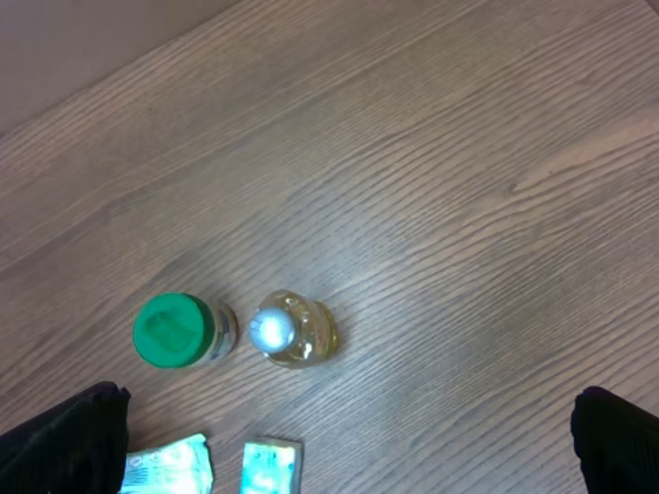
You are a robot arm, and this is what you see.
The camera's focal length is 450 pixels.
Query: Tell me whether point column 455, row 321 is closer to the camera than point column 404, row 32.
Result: yes
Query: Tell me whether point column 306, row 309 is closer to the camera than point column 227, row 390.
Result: yes
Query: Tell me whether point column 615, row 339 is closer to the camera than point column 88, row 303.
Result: yes
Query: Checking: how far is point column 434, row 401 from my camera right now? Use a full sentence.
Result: The estimated depth of point column 434, row 401 from the camera is 43.2cm.
